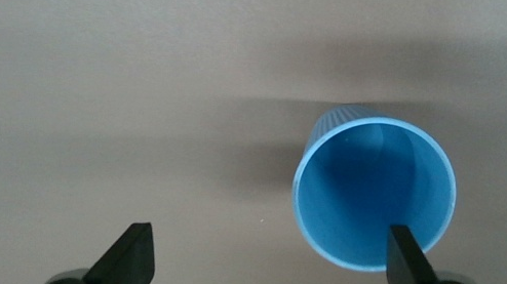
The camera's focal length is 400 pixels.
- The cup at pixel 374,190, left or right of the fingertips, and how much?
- 6.4 centimeters right
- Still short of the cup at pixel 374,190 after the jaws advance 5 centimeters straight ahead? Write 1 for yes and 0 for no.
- 1
